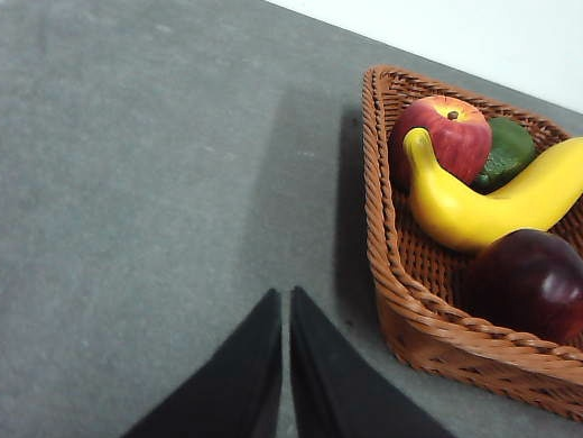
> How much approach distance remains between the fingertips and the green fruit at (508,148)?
That'd be 0.267m.
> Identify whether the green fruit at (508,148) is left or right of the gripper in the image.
Looks like right.
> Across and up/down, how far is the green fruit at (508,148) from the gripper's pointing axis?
Shift 0.167m to the right and 0.042m down.
